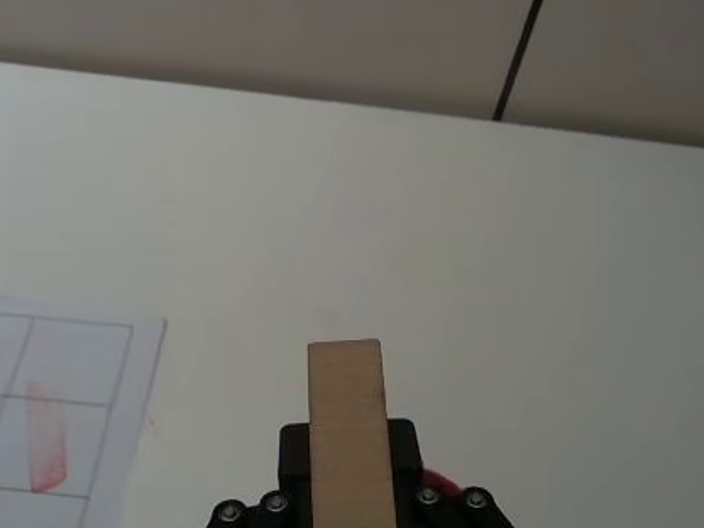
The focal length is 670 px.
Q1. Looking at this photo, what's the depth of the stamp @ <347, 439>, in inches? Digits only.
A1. 6.1

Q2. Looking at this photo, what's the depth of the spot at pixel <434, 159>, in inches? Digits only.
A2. 13.9

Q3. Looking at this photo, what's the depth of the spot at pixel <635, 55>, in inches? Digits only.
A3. 13.7

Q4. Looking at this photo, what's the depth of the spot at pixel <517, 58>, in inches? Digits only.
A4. 13.9

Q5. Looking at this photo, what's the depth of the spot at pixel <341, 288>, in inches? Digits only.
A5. 12.1

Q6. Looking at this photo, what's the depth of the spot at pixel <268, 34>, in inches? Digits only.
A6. 13.9

